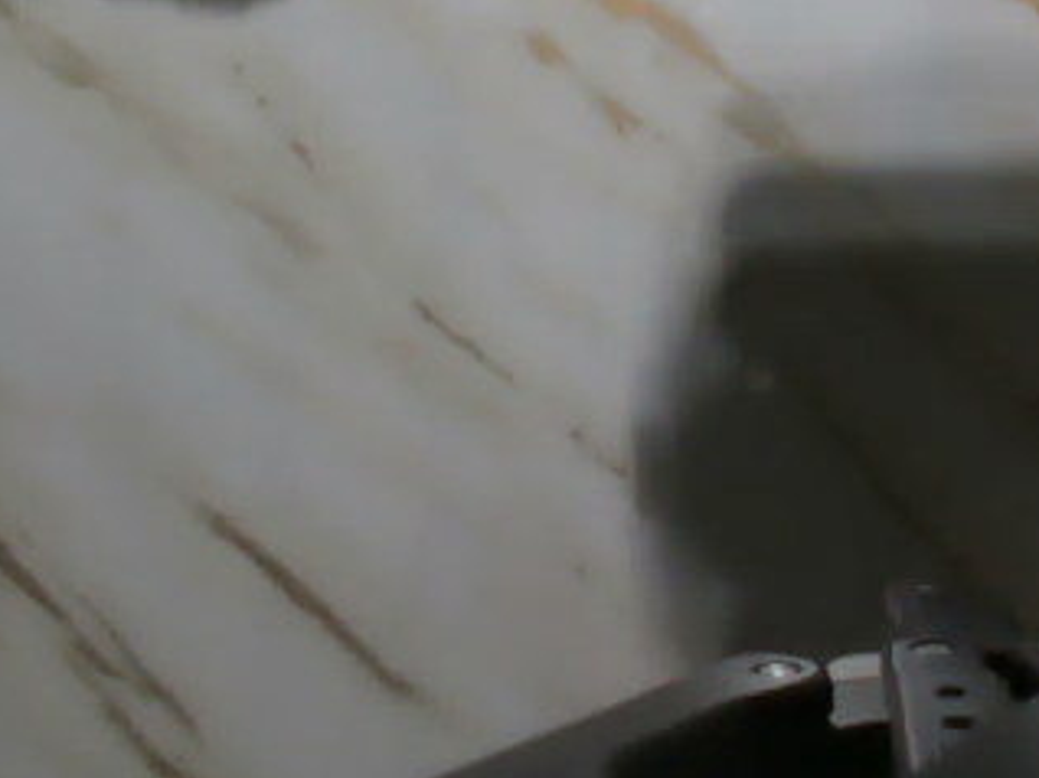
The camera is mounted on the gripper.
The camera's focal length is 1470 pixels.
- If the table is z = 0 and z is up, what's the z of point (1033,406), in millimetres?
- 0 millimetres
